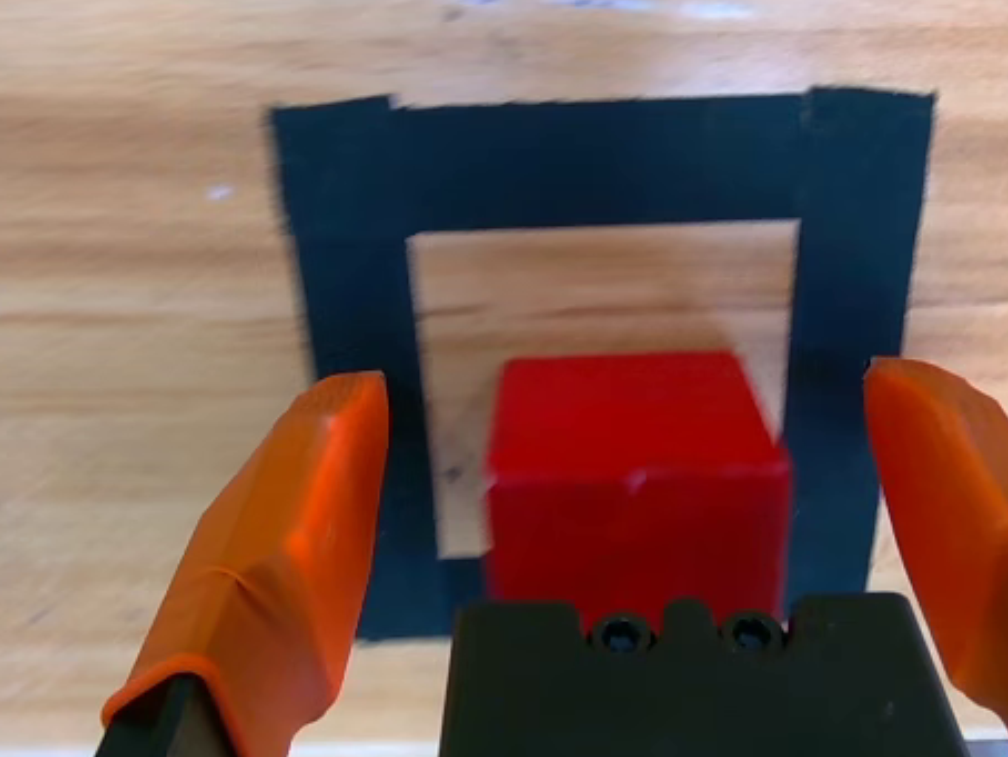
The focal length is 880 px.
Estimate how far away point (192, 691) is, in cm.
8.0
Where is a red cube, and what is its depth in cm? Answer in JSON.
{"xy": [636, 478], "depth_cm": 11.4}
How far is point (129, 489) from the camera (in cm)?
15.9
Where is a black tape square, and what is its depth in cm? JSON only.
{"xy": [609, 163], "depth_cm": 13.7}
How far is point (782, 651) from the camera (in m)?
0.07
